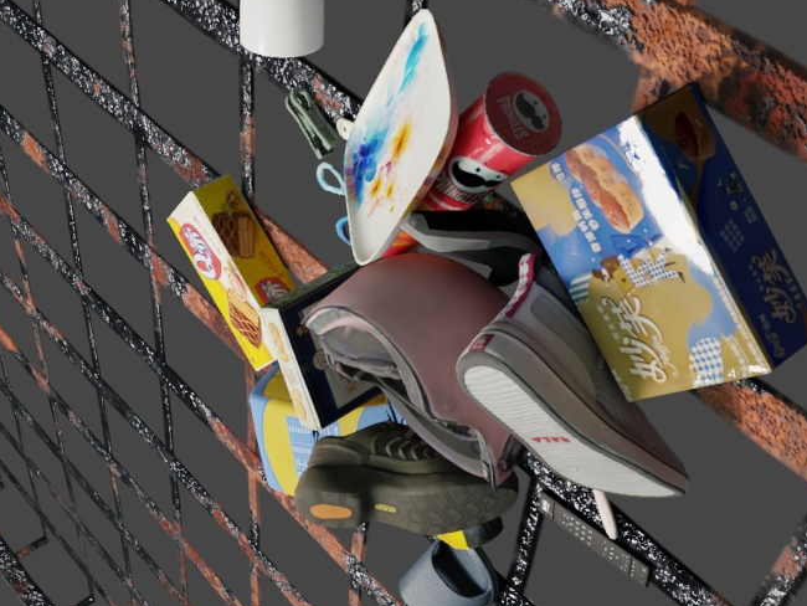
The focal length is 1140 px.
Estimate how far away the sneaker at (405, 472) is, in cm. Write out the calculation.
Edges: (300, 474), (518, 491)
Physical size across the view ~ 23.9 cm
Apparent size = sqrt((518 - 300)**2 + (491 - 474)**2) = 219 px
Distance = focal length * physical size / apparent size = 1140 * 23.9 / 219 = 124.4 cm
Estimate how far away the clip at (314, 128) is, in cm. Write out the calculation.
Edges: (292, 88), (332, 152)
Physical size across the view ~ 8.0 cm
Apparent size = sqrt((332 - 292)**2 + (152 - 88)**2) = 75 px
Distance = focal length * physical size / apparent size = 1140 * 8.0 / 75 = 121.6 cm
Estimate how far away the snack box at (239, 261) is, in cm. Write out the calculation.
Edges: (182, 199), (274, 359)
Physical size across the view ~ 23.2 cm
Apparent size = sqrt((274 - 182)**2 + (359 - 199)**2) = 185 px
Distance = focal length * physical size / apparent size = 1140 * 23.2 / 185 = 143.0 cm
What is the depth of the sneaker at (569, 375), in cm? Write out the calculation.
Edges: (521, 256), (682, 495)
Physical size across the view ~ 24.3 cm
Apparent size = sqrt((682 - 521)**2 + (495 - 256)**2) = 288 px
Distance = focal length * physical size / apparent size = 1140 * 24.3 / 288 = 96.2 cm
